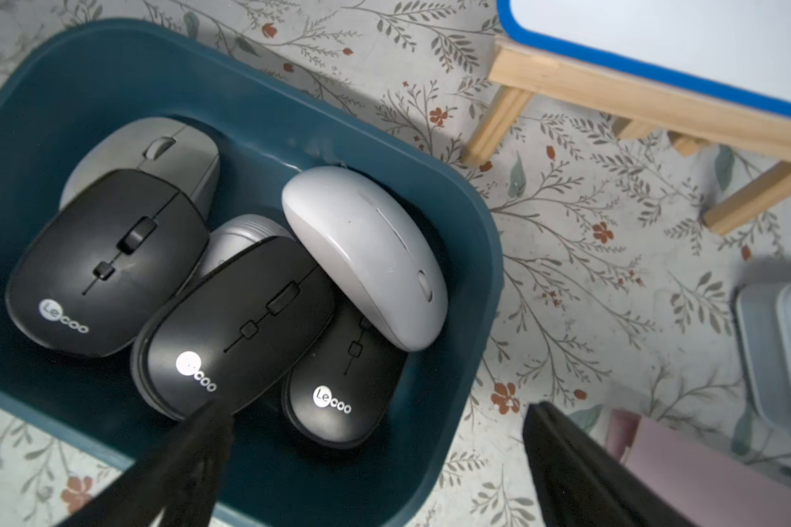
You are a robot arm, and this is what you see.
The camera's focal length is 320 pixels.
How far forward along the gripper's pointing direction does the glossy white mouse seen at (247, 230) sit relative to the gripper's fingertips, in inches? It's 4.0in.
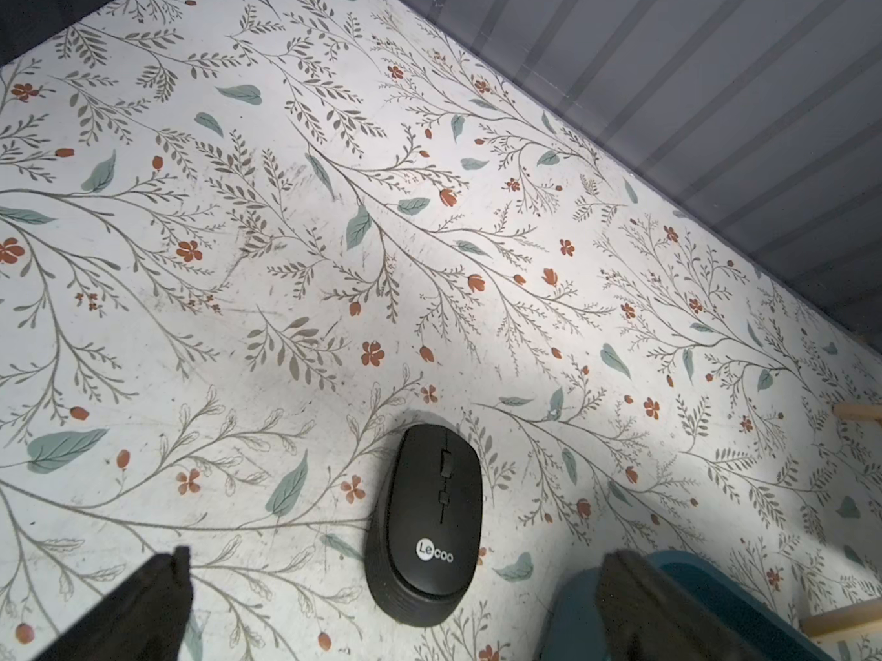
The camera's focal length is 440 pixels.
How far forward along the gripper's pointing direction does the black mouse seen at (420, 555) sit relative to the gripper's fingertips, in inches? It's 3.4in.
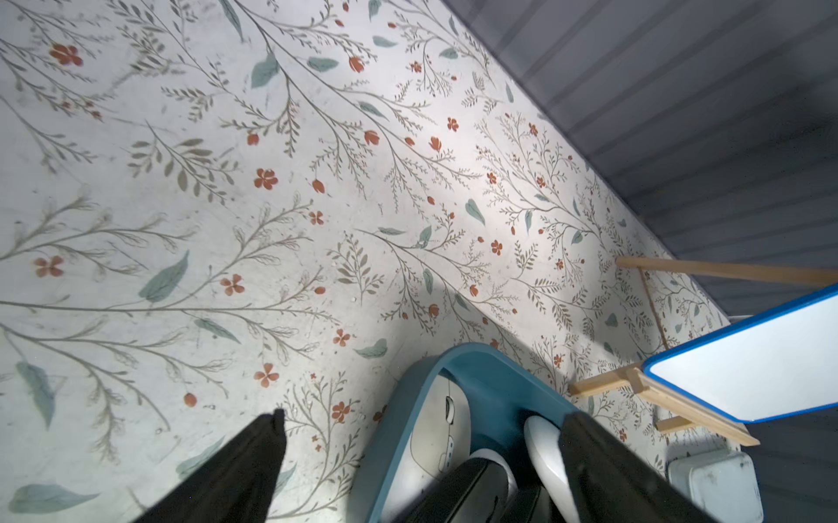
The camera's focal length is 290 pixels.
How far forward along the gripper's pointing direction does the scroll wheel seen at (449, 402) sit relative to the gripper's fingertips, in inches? It's 3.7in.
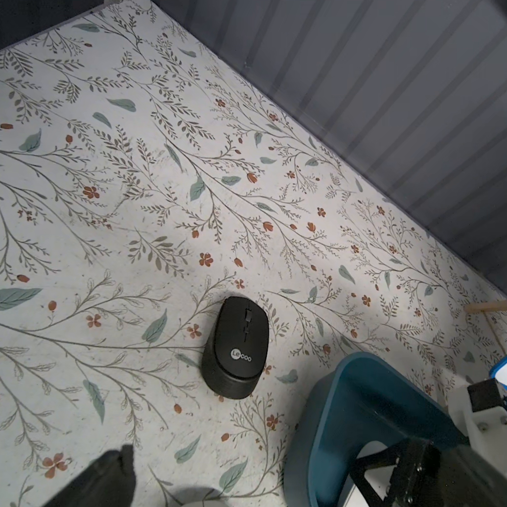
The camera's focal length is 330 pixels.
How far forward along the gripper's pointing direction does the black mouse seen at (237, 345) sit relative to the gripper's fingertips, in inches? It's 7.4in.
